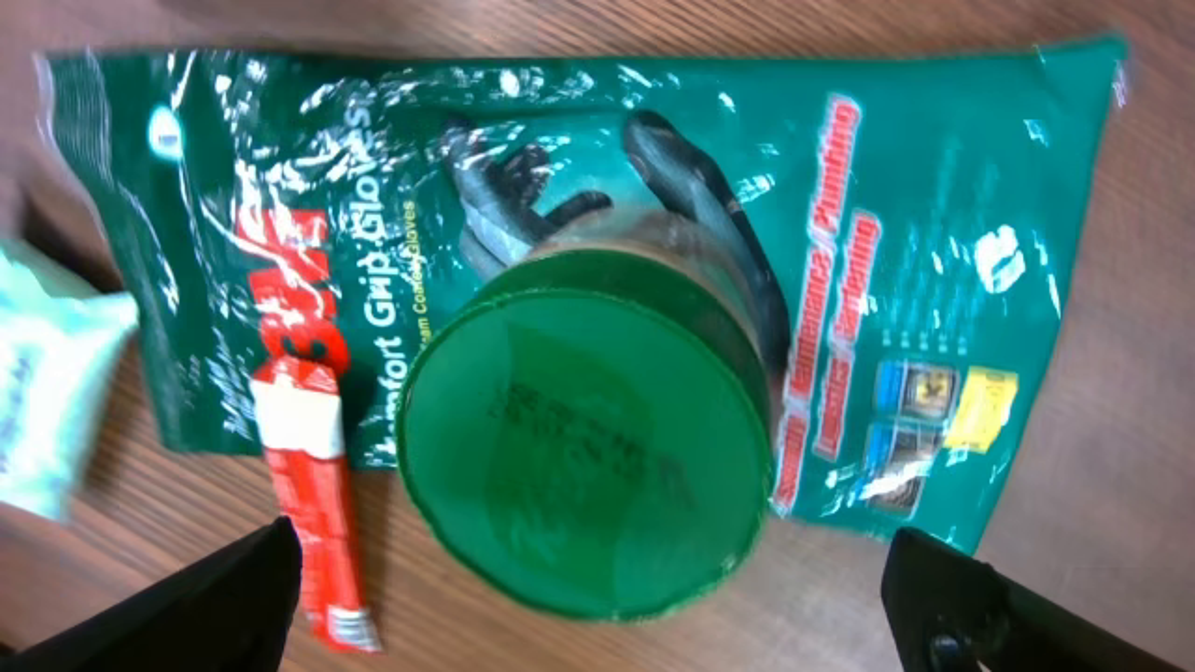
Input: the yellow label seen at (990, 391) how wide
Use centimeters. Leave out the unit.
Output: 1.3
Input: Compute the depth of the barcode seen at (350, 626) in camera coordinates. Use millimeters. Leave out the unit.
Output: 248
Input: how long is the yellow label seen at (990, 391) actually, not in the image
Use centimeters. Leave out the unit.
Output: 2.3
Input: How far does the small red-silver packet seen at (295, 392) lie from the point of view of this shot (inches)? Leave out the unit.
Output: 7.6
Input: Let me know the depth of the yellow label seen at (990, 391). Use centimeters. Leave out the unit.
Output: 15.7
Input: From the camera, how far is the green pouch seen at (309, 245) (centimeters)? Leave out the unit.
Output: 18.2
